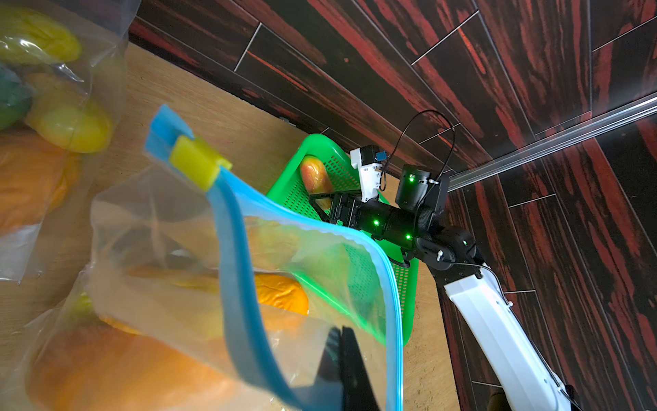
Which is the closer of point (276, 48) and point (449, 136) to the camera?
point (276, 48)

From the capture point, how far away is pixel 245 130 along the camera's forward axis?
1.452 feet

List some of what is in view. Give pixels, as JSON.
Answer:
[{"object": "blue zipper track", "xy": [235, 270]}, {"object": "yellow slider", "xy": [195, 165]}]

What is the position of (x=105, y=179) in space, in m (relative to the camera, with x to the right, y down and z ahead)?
(-0.286, -0.034, 0.284)

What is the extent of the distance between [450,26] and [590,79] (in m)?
0.358

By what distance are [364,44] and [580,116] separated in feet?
1.948

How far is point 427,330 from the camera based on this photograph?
0.681 meters

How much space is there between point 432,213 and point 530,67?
35.7 centimetres

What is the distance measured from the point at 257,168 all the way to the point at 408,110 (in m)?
0.348

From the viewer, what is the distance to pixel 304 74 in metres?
0.413

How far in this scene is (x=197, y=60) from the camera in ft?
1.231

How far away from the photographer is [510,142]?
2.152 feet

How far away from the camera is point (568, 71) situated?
1.449ft

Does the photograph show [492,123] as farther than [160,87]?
Yes

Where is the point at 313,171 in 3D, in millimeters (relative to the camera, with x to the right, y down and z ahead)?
(-43, -63, 422)

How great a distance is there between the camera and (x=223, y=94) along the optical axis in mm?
433

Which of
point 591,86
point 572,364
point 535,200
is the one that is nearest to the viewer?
point 591,86

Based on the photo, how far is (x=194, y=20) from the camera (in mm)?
321
